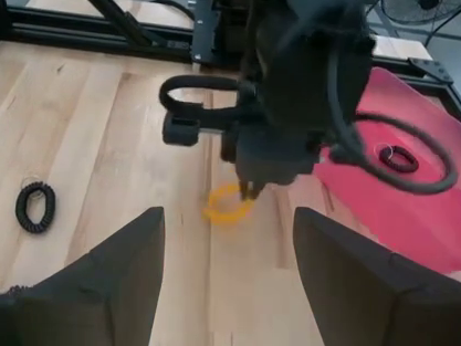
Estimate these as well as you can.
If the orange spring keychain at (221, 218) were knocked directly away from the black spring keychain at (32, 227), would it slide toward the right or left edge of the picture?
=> right
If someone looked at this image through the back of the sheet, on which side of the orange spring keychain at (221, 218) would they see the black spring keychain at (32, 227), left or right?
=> right
